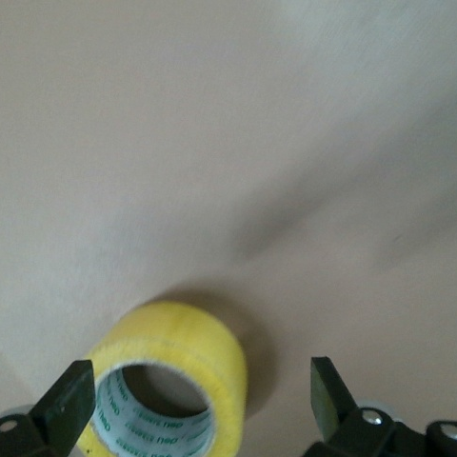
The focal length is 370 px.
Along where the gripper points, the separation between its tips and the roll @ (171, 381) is 0.092 metres.
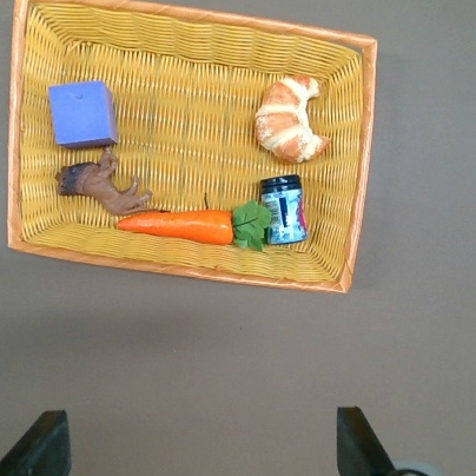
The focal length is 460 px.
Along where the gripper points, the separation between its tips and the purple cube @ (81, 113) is 0.357 metres.
